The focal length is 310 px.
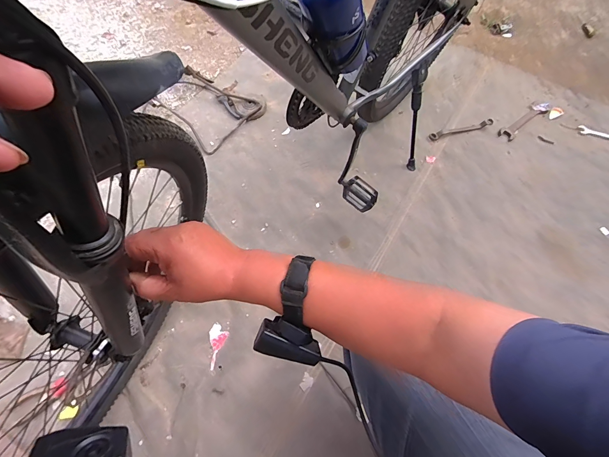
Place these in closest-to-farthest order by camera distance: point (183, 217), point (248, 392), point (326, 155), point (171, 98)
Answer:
point (183, 217) → point (248, 392) → point (326, 155) → point (171, 98)

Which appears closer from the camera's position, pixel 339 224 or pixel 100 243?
pixel 100 243

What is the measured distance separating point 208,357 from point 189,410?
0.365 feet

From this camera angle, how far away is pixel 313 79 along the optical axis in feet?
1.446

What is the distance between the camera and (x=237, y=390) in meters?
0.697

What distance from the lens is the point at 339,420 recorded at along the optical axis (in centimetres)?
67.6

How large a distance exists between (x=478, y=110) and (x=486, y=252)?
21.79 inches

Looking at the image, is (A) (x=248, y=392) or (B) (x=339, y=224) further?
(B) (x=339, y=224)

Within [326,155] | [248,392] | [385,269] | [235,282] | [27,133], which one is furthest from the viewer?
[326,155]

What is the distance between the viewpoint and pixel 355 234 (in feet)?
2.828

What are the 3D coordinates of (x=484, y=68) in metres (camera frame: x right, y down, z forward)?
(0.703, -0.625, 1.193)

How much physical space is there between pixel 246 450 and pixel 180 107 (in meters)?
1.033

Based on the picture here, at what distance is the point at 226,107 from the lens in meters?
1.053

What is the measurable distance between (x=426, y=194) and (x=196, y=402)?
818mm

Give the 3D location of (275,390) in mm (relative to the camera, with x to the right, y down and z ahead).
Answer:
(-65, 368, 698)

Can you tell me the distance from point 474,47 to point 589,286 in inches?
38.51

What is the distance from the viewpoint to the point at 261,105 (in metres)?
1.037

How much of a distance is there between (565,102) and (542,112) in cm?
13.7

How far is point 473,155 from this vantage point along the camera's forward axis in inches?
38.96

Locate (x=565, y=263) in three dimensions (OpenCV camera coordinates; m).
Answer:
(0.699, 0.093, 0.821)

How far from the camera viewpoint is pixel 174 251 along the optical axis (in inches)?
11.95

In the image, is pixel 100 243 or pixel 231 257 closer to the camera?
pixel 100 243

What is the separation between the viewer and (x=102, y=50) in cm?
117.5
